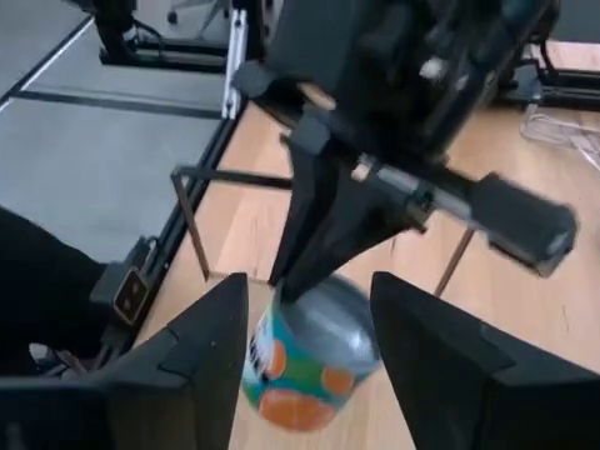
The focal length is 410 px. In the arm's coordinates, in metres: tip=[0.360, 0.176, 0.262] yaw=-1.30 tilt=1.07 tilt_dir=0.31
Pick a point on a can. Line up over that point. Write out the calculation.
Can: pixel (313, 349)
Where the gripper would land: (316, 409)
Offset right in the picture ≈ -0.001 m
Offset up in the picture ≈ 0.022 m
Picture right, in the arm's axes = (cos(yaw), sin(yaw)) = (cos(-1.30), sin(-1.30)) = (0.267, -0.964)
Picture up, in the arm's axes = (-sin(yaw), cos(yaw)) = (0.964, 0.267)
Move = offset right * picture right + offset up * picture up = -0.001 * (0.267, -0.964) + 0.022 * (0.964, 0.267) = (0.021, 0.007) m
New position = tip + move = (0.360, 0.176) + (0.021, 0.007) = (0.381, 0.183) m
Length of the move = sqrt(0.021^2 + 0.007^2) = 0.022 m
Lined up before the move (within 0.02 m)? 0.022 >= 0.02, so no
